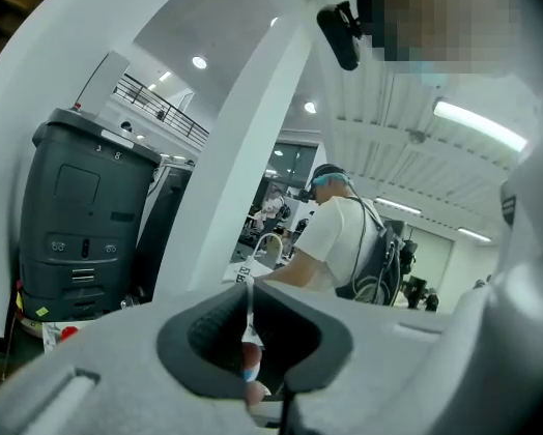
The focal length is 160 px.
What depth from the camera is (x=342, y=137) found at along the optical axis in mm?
2477

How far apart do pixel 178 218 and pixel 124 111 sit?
4506mm

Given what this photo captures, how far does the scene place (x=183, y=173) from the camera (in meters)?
0.862

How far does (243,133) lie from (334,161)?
9.770 ft

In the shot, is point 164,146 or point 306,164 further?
point 306,164

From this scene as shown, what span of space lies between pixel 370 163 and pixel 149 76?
5.705m

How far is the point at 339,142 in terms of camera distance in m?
2.570

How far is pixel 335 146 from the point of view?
2533 mm

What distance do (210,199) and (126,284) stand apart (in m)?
0.728

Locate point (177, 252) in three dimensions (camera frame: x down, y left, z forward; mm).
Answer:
(158, 406, 606)

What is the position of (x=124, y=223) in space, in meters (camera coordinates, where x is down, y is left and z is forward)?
(0.036, 0.670, 0.541)

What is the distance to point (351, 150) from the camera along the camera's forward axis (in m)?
2.772

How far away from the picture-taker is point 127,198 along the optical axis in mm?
520

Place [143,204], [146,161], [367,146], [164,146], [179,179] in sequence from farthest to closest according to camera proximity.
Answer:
[164,146], [367,146], [179,179], [143,204], [146,161]

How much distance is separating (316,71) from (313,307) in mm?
1948

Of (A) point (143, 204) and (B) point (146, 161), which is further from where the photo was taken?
(A) point (143, 204)

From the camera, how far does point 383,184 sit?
3.487 meters

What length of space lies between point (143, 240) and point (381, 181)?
4522 millimetres

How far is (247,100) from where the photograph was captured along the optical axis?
1.875ft

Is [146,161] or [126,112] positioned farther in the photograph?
[126,112]

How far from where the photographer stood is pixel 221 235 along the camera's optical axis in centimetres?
61.7

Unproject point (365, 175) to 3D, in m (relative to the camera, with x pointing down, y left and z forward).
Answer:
(-0.982, -2.285, 3.498)

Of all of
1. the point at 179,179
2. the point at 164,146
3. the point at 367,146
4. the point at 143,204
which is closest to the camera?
the point at 143,204
